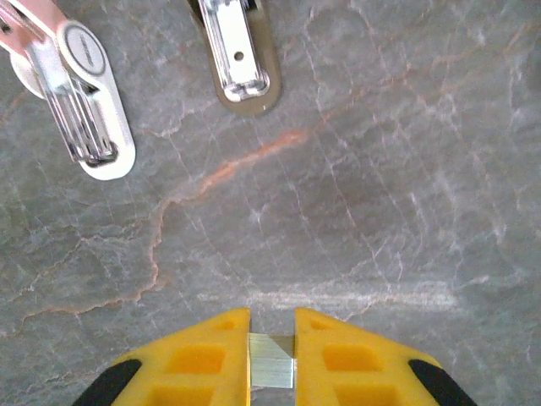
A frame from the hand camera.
Query: what depth is pixel column 6, row 196 at
Result: 0.179 m.
Query: How far off is pixel column 407, row 343 from whoever took this picture?
Result: 0.148 m.
Query: Okay, pixel column 236, row 77 versus pixel column 81, row 222: which one's closer to the camera?
Result: Pixel column 236, row 77.
Query: How far is pixel column 440, row 334 from where the picture was taken?
Result: 0.144 m.
Query: Checking: how far is pixel column 236, row 77 from pixel column 81, row 222?
Result: 0.114 m.
Query: what is distance of pixel column 239, row 269 to the camera
Result: 0.158 m.
